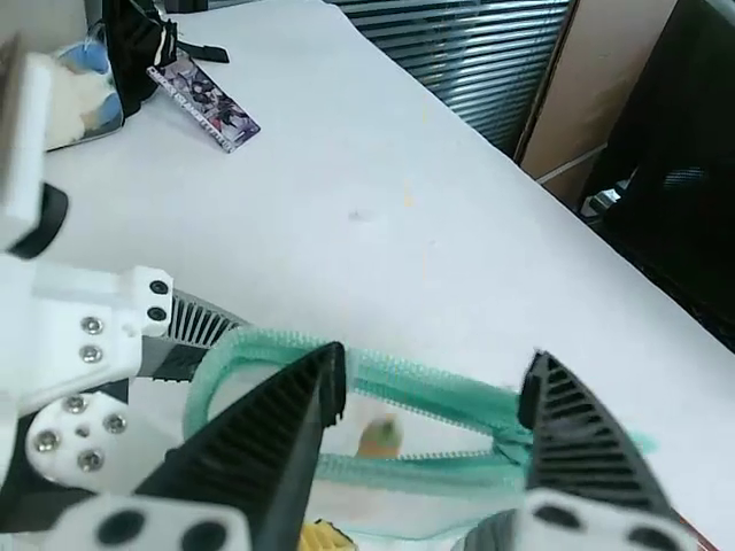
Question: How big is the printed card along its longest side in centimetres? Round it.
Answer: 10 centimetres

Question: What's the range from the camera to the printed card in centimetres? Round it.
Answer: 48 centimetres

